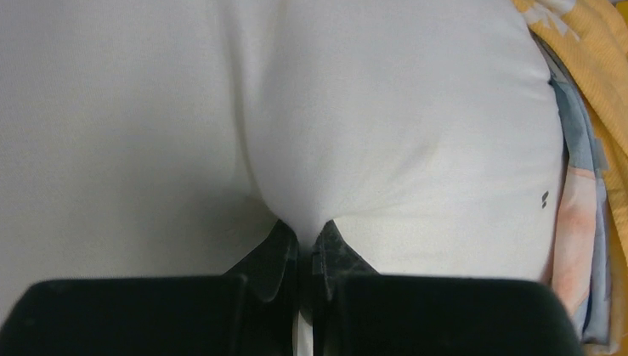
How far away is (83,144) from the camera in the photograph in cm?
11.2

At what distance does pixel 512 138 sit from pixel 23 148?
0.224 metres

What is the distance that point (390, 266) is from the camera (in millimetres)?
176

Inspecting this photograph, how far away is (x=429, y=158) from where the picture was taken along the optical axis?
0.577ft

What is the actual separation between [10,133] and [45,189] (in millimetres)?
18

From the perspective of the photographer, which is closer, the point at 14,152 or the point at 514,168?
the point at 14,152

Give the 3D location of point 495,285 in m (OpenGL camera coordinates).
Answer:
(0.017, -0.010, -0.035)

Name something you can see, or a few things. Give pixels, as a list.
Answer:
- pillow (376, 93)

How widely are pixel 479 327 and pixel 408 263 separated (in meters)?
0.158

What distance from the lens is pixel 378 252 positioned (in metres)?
0.169

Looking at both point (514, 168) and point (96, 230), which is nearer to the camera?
point (96, 230)

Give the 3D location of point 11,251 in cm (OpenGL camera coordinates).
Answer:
(-9.1, -2.2, -10.8)

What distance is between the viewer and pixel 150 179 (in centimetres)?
12.0

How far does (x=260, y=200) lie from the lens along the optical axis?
134 millimetres

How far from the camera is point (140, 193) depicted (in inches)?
4.71

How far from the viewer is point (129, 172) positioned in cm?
11.7

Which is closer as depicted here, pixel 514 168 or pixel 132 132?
pixel 132 132

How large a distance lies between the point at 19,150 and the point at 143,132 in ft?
0.113
